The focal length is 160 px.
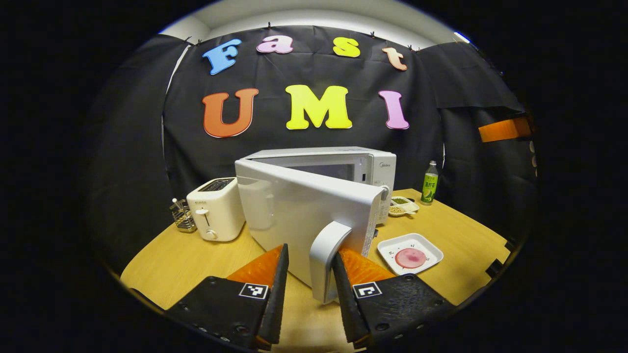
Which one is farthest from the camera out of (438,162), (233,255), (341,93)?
(438,162)

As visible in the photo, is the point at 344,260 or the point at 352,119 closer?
the point at 344,260

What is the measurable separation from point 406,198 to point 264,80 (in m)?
0.970

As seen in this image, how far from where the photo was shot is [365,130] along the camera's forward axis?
785 mm

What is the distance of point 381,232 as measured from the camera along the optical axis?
39.9 cm

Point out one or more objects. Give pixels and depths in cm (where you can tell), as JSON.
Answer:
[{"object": "white toaster", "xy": [215, 208], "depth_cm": 32.6}, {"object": "small wire basket", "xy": [182, 218]}, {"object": "wooden table", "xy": [186, 264]}, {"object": "white microwave", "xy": [344, 164], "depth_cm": 39.6}, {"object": "white square plate", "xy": [410, 256], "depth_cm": 27.2}, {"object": "green bottle", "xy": [430, 184], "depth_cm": 50.1}]

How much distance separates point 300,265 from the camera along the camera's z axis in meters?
0.209

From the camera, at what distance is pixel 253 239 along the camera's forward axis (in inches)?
15.33

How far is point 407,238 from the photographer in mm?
338

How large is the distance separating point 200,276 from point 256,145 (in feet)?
2.157

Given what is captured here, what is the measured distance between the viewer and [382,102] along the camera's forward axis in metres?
0.754

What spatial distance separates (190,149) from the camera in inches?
24.05

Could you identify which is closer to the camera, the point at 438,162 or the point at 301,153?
the point at 301,153

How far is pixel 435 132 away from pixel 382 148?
49.6cm

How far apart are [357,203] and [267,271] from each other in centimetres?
8.9

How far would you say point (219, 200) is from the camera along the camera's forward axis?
33.2 centimetres

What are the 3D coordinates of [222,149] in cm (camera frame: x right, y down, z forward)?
(-43.9, -16.0, 66.4)

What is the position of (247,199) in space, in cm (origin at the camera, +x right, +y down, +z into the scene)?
(-13.7, 5.0, 30.5)
